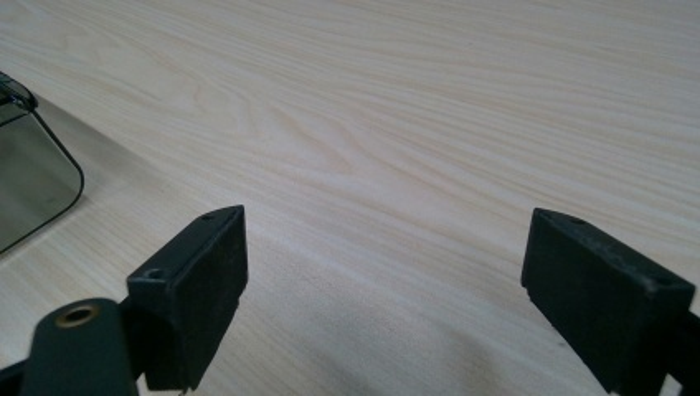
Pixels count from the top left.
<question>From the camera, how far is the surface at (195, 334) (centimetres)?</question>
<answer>The surface at (195, 334) sits about 6.8cm away.</answer>
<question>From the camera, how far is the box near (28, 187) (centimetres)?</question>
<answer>The box near (28, 187) sits about 16.3cm away.</answer>
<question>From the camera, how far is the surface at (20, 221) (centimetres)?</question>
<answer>The surface at (20, 221) sits about 15.1cm away.</answer>
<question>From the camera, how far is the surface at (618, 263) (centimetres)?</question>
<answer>The surface at (618, 263) sits about 6.8cm away.</answer>
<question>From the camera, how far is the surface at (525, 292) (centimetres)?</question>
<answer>The surface at (525, 292) sits about 12.9cm away.</answer>
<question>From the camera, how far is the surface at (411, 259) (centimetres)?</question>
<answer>The surface at (411, 259) sits about 13.9cm away.</answer>
